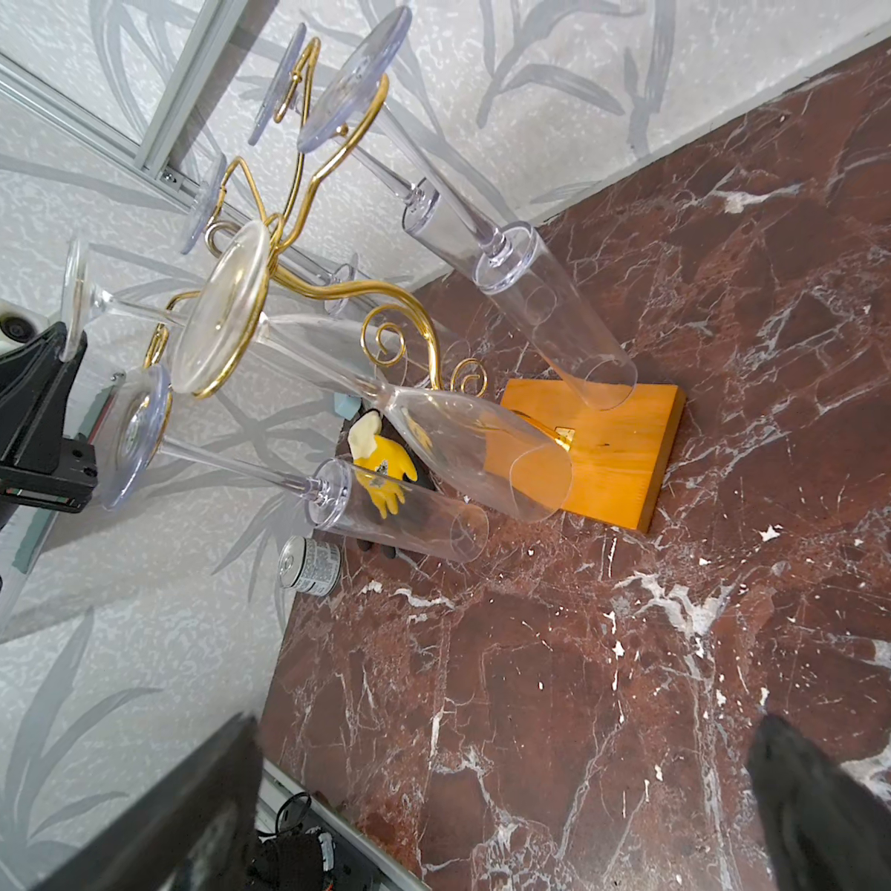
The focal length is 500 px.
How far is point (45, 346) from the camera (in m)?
0.288
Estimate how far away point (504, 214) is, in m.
0.731
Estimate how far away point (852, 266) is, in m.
0.375
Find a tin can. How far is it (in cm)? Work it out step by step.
Pixel: (307, 558)
Edges: (281, 559), (338, 573)
Size in pixels = √((338 - 281)² + (573 - 559)²) = 59 px
Physical size ≈ 8.7 cm
Depth = focal length × physical size / size in pixels = 500 × 8.7 / 59 = 73.7 cm
